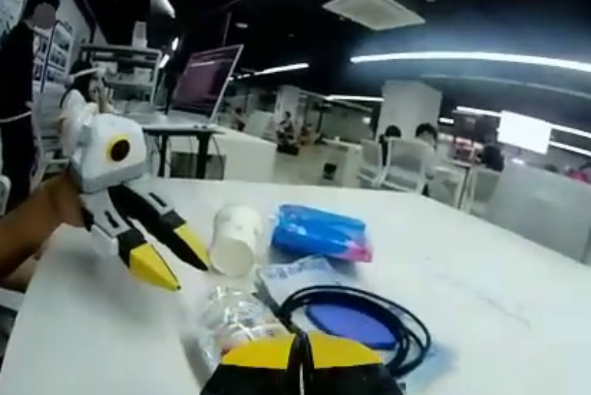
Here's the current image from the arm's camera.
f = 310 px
- In the real world, how wide is the white paper cup?
[A] 1 centimetre
[B] 3 centimetres
[C] 2 centimetres
[D] 5 centimetres
- D
- Need to know how long the white paper cup is before moving on.
[A] 13 centimetres
[B] 4 centimetres
[C] 6 centimetres
[D] 9 centimetres
- D
